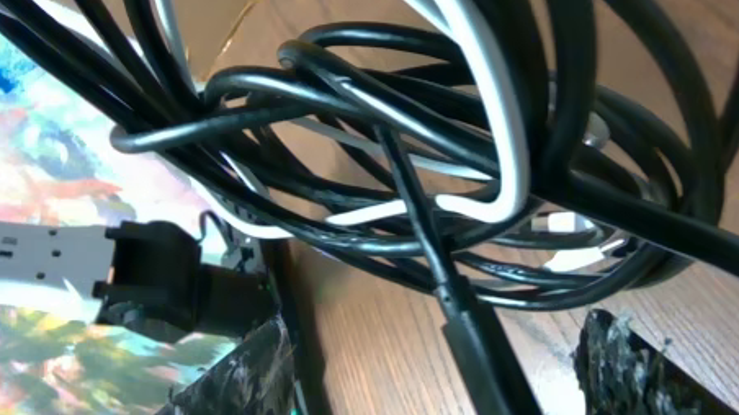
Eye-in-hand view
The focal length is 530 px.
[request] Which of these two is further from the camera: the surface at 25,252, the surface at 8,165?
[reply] the surface at 8,165
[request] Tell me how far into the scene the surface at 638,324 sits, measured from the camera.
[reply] 28.1 cm
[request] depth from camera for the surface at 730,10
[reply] 28.8 cm
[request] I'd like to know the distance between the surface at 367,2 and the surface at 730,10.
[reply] 40.8 cm
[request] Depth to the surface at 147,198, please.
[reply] 114.3 cm
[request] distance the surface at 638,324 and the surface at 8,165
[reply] 111.2 cm
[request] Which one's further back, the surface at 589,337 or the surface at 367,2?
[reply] the surface at 367,2
